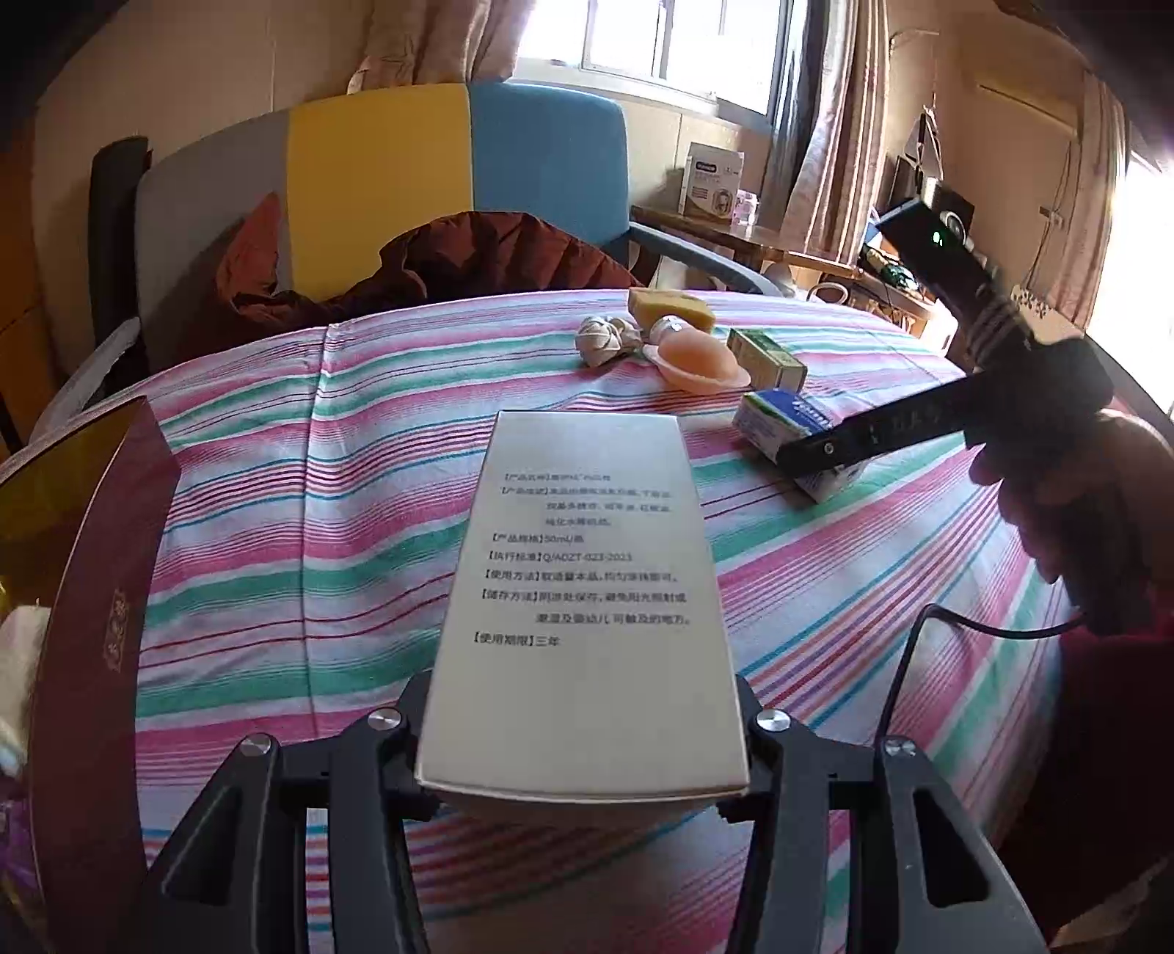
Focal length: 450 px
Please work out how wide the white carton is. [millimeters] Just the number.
52
